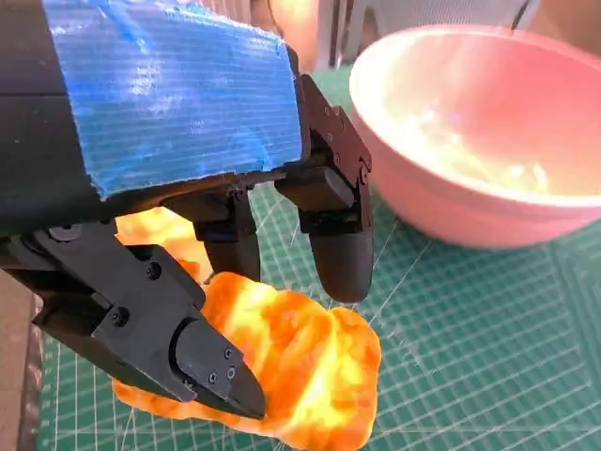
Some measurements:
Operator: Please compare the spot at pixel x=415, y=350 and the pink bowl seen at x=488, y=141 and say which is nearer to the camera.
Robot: the spot at pixel x=415, y=350
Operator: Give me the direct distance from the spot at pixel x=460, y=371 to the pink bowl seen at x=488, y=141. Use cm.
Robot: 20.3 cm
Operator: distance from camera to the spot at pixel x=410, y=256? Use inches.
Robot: 10.6 in
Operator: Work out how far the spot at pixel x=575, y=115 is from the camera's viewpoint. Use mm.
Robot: 269 mm
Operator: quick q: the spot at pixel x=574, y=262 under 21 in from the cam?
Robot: yes
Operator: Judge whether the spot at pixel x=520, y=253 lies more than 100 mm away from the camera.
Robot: yes
